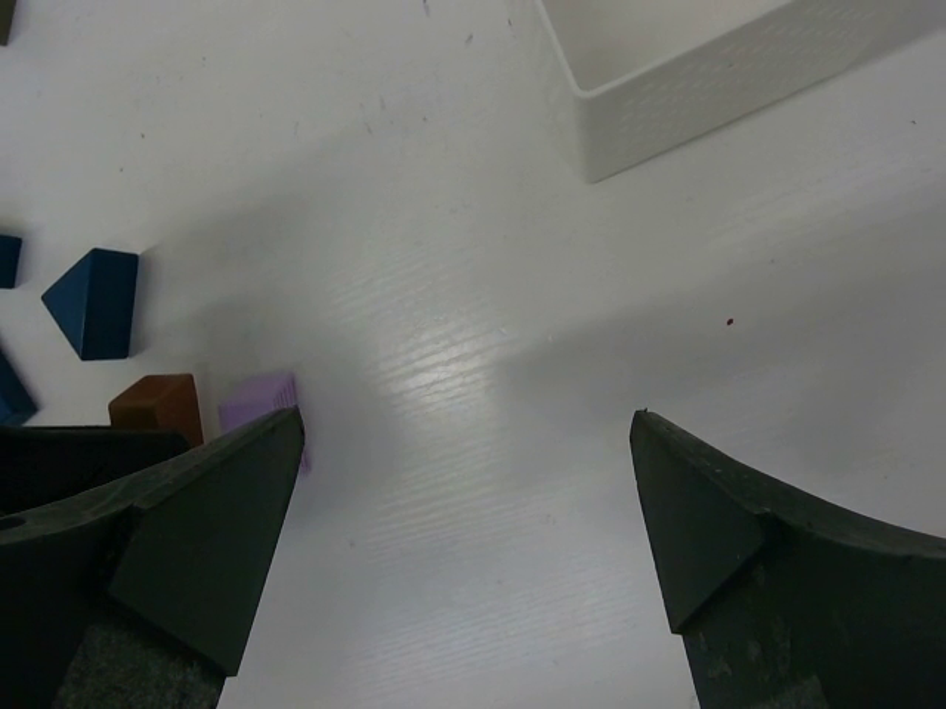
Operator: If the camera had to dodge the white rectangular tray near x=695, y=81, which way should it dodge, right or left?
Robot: left
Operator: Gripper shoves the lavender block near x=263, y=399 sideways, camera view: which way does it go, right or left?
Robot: left
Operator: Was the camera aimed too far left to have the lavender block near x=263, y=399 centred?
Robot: no
